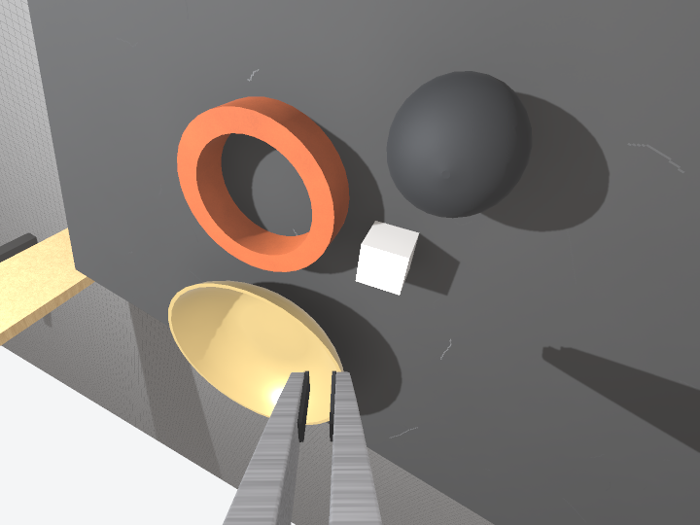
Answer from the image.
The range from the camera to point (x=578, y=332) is 209 mm.
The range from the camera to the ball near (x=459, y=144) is 120 mm.
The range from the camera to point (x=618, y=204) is 164 mm.
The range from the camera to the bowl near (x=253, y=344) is 331 mm.
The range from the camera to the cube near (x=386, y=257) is 192 mm.
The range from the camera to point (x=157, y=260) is 314 mm.
